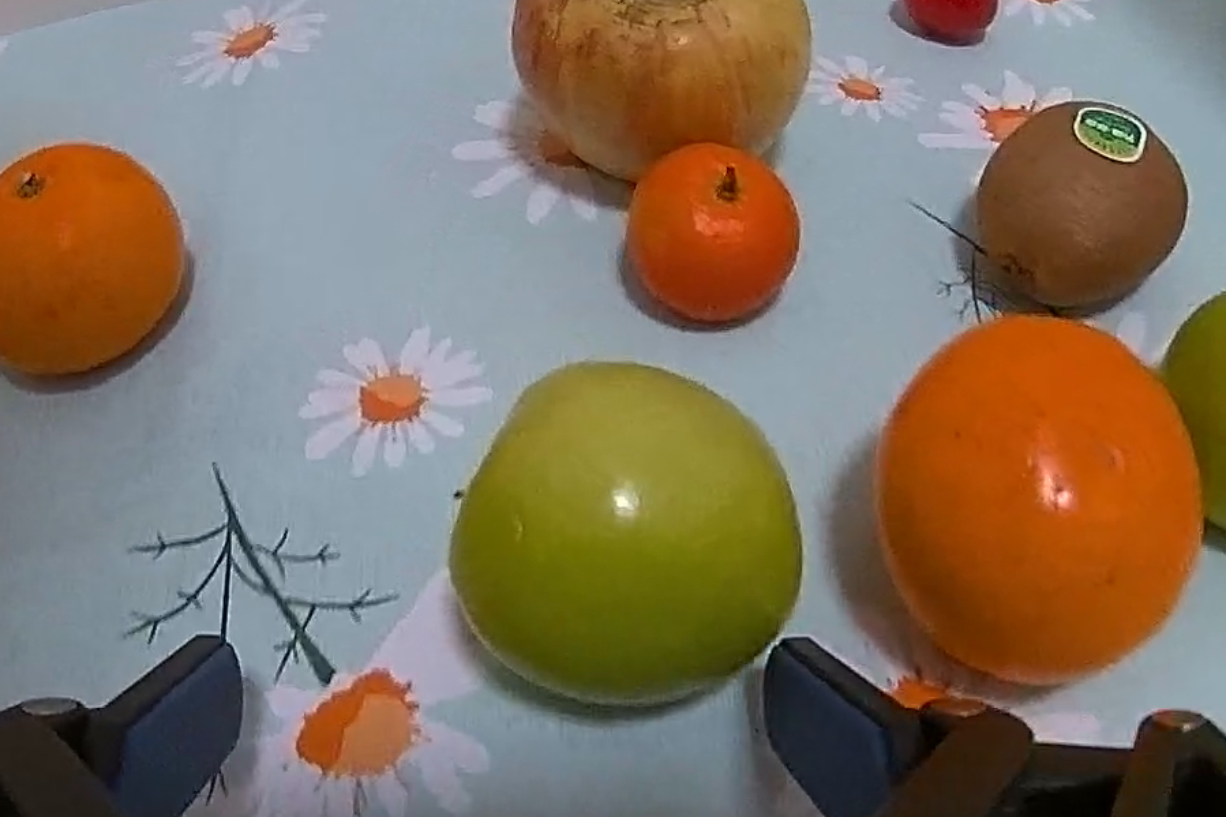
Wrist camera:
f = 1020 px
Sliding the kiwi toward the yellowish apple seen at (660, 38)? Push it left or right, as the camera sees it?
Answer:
Left.
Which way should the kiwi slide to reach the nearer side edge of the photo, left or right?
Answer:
Right.
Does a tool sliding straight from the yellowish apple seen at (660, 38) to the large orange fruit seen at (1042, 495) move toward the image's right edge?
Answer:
Yes.
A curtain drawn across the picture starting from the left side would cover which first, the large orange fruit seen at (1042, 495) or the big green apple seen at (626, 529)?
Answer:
The big green apple.
